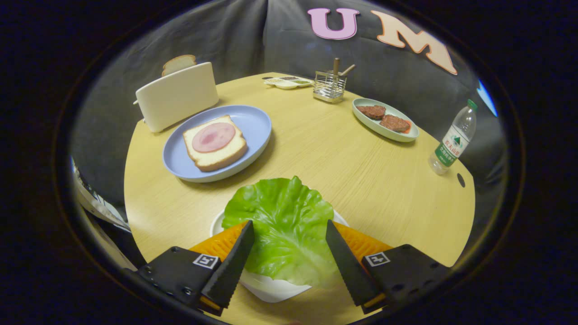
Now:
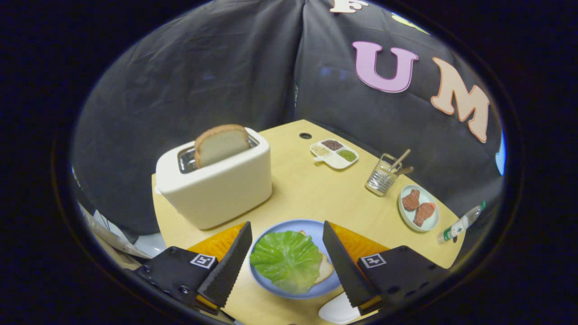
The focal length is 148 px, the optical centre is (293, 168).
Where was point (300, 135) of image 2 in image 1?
[262, 78]
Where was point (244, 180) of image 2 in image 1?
[190, 83]
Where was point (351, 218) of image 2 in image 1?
[288, 115]
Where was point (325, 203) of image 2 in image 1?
[265, 107]
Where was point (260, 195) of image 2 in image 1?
[206, 101]
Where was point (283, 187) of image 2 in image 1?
[232, 103]
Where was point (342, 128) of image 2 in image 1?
[307, 74]
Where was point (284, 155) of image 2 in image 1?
[242, 89]
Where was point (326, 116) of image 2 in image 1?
[291, 66]
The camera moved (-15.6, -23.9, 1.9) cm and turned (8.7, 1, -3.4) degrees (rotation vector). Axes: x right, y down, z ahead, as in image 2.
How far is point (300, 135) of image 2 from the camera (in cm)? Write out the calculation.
Same point in image 1: (262, 78)
Lens distortion: too large to triangulate
Depth ≈ 62.4 cm
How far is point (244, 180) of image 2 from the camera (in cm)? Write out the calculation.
Same point in image 1: (190, 83)
Lens distortion: too large to triangulate
Depth ≈ 24.7 cm
